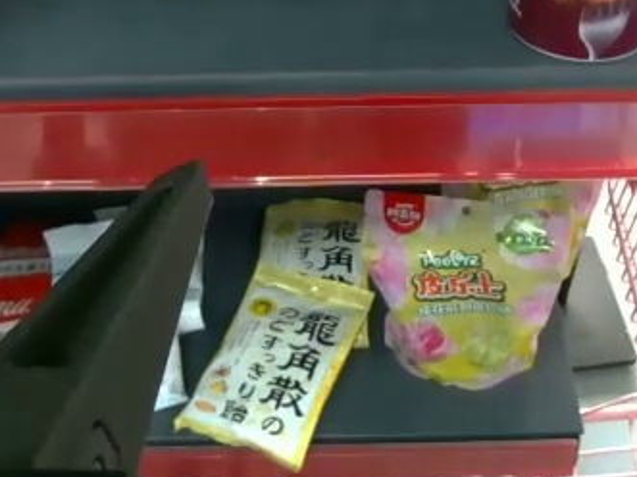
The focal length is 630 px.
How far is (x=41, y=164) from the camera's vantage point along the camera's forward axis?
0.300 metres

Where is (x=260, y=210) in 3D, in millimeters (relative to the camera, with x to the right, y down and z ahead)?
(-67, -34, 776)

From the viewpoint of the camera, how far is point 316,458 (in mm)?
602

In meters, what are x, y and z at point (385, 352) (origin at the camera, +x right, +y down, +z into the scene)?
(0.070, 0.117, 0.651)

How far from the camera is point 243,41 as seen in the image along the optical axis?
297 millimetres

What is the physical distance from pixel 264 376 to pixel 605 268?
76.0cm

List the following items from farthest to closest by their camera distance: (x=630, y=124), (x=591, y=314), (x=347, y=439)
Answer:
(x=591, y=314) > (x=347, y=439) > (x=630, y=124)

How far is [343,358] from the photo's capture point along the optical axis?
63.2 centimetres

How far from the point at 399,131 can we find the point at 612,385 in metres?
0.951

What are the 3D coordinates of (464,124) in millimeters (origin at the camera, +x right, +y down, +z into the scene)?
(65, -50, 272)

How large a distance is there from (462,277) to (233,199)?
1.137 ft

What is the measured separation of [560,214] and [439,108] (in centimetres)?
27.3

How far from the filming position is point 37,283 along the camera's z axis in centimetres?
70.4

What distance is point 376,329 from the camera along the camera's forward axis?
66.7 centimetres

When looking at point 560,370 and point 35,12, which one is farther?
point 560,370

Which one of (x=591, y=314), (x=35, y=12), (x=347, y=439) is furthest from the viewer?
(x=591, y=314)

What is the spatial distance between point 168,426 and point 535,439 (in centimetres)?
34.5

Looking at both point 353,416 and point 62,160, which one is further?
point 353,416

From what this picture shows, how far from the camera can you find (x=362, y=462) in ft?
1.985

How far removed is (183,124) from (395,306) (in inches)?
13.11

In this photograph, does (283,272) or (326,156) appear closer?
(326,156)

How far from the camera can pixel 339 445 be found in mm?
603

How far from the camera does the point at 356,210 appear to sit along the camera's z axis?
2.446 ft
